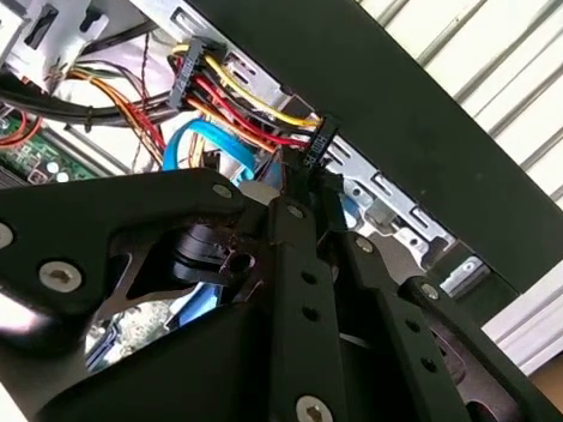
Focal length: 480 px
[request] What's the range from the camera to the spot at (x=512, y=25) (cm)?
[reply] 33.8 cm
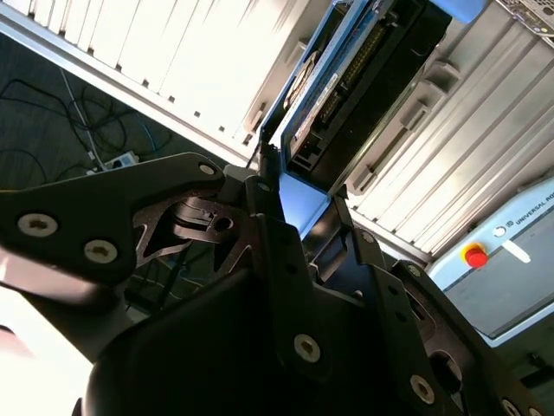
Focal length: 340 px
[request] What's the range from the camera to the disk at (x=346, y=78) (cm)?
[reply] 12.6 cm
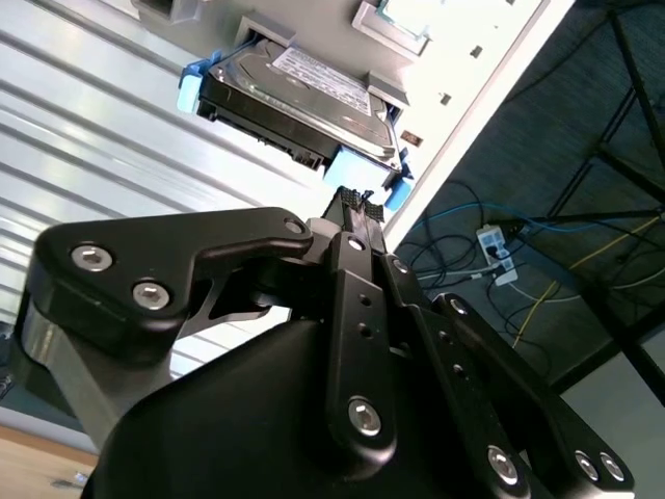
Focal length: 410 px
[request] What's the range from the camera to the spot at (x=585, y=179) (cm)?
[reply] 118.9 cm
